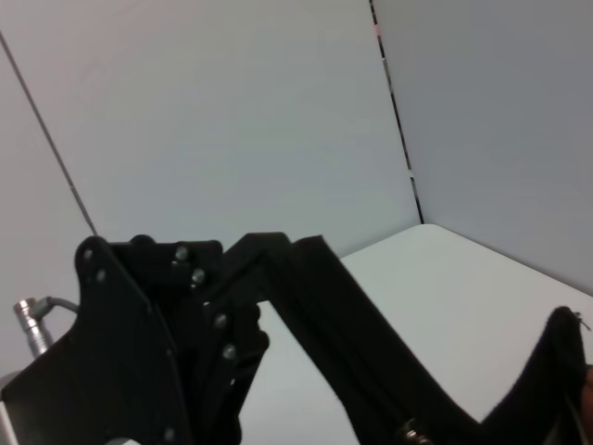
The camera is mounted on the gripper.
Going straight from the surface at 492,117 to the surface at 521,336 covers 20.9 cm.
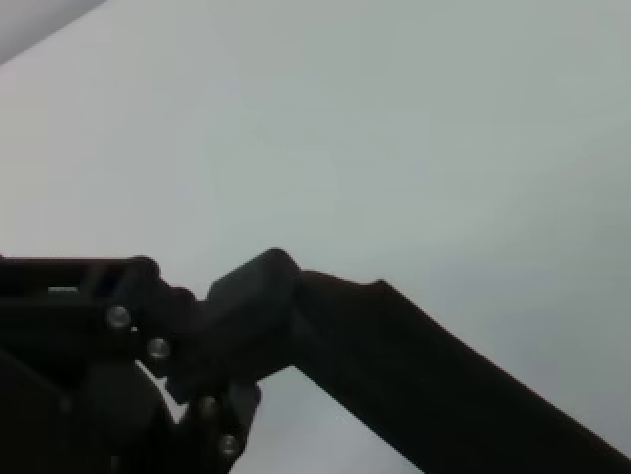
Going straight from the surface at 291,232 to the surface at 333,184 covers 2.7 cm.
